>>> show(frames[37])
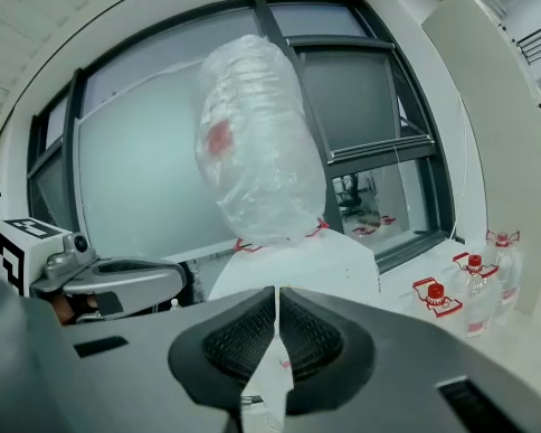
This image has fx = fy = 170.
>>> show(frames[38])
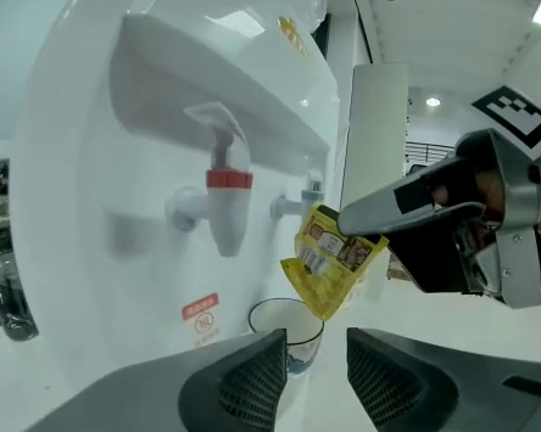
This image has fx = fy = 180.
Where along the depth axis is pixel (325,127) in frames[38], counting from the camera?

around 21.3 cm

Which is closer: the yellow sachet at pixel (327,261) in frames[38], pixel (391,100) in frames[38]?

the yellow sachet at pixel (327,261) in frames[38]

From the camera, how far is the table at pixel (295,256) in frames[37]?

around 32.6 cm

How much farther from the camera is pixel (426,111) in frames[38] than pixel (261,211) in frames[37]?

380.8 cm

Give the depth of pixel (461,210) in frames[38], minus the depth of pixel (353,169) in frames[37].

-77.5 cm

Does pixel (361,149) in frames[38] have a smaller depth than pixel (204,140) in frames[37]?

no

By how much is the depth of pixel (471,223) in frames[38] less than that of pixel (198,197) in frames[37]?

85.2 cm

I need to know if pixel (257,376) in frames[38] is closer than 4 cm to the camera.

no

